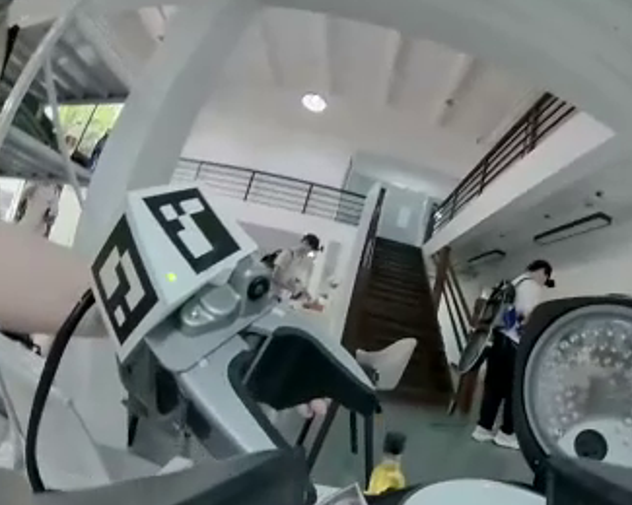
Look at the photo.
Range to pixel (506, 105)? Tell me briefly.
About 17.3 feet from the camera.

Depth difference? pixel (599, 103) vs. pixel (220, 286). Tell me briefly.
Pixel (599, 103) sits 3.1 feet further back.

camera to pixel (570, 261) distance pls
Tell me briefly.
That's 9.1 feet.

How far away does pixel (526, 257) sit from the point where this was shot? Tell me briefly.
It's about 12.6 feet away.

